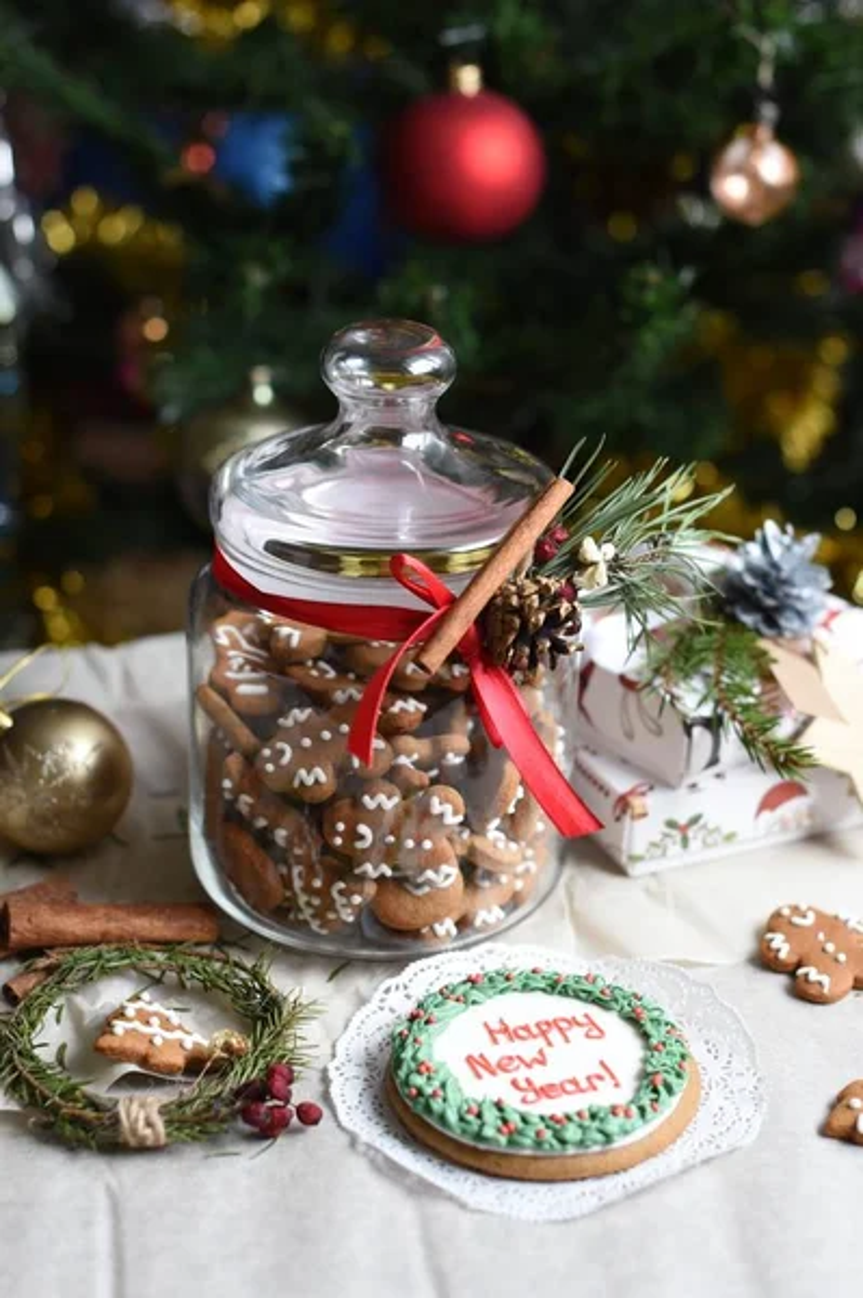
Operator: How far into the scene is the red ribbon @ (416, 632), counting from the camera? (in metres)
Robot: About 0.772 m
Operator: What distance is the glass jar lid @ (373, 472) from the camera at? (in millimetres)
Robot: About 814 mm
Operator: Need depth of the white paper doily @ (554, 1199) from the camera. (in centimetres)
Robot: About 72.2 cm
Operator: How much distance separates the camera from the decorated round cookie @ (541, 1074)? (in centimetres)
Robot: About 75.0 cm
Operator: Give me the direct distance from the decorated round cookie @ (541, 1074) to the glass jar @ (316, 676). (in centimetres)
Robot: About 15.5 cm
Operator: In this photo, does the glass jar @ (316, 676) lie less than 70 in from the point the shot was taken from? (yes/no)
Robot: Yes
